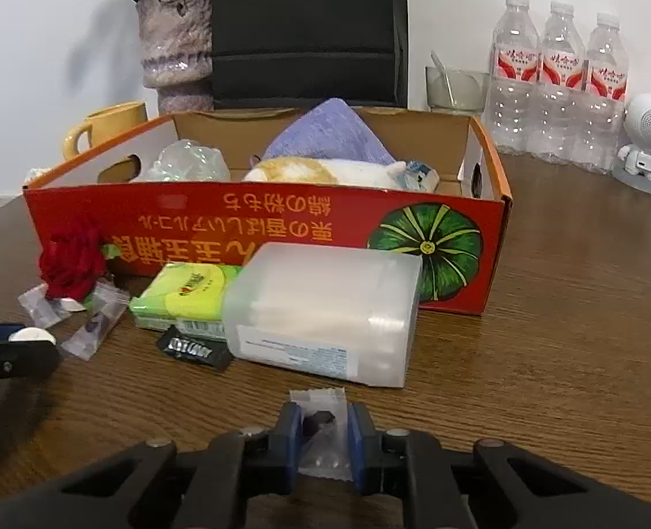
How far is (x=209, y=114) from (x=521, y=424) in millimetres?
421

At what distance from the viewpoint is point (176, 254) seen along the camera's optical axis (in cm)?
25.9

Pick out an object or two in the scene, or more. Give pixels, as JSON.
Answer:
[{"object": "clear-wrapped candy", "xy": [320, 418]}]

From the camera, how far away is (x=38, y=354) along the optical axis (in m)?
0.182

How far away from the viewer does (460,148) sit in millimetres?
399

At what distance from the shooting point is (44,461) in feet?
0.490

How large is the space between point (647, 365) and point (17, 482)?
0.332 metres

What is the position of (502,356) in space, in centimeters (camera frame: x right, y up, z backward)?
(9.1, -4.6, -20.5)

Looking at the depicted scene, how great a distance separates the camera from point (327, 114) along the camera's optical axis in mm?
387

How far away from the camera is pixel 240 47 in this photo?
52.0cm

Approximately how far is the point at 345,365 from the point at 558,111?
495 millimetres

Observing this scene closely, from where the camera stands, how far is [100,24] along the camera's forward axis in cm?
68.4

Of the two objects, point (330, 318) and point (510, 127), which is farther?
point (510, 127)

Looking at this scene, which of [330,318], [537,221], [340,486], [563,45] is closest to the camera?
[340,486]

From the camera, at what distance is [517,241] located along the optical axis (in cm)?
31.3

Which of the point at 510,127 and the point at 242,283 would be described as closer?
the point at 242,283

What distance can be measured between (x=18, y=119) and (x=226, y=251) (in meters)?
1.051

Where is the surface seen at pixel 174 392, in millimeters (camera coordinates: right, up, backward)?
(-72, -60, -189)
